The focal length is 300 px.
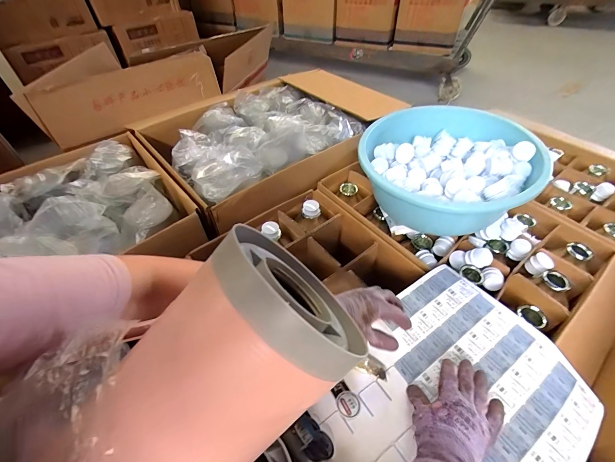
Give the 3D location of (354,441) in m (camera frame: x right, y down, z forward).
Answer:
(0.063, 0.281, 0.397)

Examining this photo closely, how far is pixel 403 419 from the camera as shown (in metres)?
0.420

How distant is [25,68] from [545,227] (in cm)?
180.0

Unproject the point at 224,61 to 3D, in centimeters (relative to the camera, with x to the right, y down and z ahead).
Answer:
(-30.5, -62.3, 109.5)

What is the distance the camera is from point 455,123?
2.425 ft

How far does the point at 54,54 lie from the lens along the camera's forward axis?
1149 millimetres

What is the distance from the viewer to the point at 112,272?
0.289 meters

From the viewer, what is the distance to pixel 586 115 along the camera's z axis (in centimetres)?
199.0

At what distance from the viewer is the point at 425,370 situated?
0.465m

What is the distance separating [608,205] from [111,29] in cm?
184.0

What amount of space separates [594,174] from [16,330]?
1.223m

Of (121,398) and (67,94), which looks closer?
(121,398)

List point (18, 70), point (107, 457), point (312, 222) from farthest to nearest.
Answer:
1. point (18, 70)
2. point (312, 222)
3. point (107, 457)

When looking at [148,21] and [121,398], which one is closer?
[121,398]

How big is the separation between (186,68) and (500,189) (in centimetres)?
101.3

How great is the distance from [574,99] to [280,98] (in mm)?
2196

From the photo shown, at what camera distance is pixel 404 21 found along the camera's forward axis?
69.37 inches

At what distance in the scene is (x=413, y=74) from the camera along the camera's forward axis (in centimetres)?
199.1

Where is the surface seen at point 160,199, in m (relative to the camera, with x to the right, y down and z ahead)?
(-0.301, -0.065, 0.608)

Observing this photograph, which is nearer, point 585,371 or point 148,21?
point 585,371

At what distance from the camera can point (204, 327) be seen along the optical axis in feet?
0.653

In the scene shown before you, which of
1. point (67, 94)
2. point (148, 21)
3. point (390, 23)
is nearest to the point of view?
point (67, 94)

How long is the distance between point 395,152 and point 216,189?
0.420 metres
